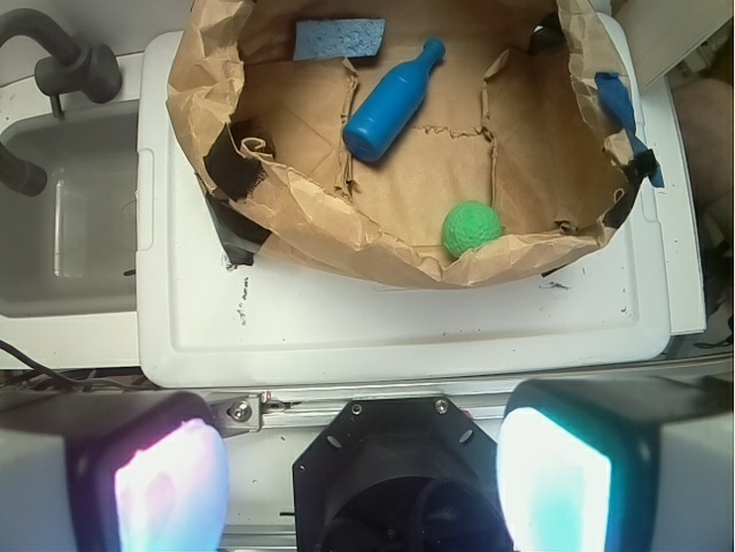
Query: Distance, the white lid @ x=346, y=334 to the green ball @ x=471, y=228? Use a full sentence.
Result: The white lid @ x=346, y=334 and the green ball @ x=471, y=228 sit about 0.119 m from each other.
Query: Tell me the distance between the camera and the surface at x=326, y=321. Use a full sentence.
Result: Seen from the camera, the surface at x=326, y=321 lies at a depth of 0.291 m.
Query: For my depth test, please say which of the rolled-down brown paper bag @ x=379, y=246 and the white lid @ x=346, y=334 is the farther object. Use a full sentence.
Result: Out of the rolled-down brown paper bag @ x=379, y=246 and the white lid @ x=346, y=334, the one further from the camera is the white lid.
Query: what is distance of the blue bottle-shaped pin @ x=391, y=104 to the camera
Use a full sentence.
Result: The camera sees the blue bottle-shaped pin @ x=391, y=104 at a depth of 0.269 m.
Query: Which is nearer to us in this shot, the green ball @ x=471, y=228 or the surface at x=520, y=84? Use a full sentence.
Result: Looking at the green ball @ x=471, y=228 and the surface at x=520, y=84, the camera sits closer to the green ball @ x=471, y=228.
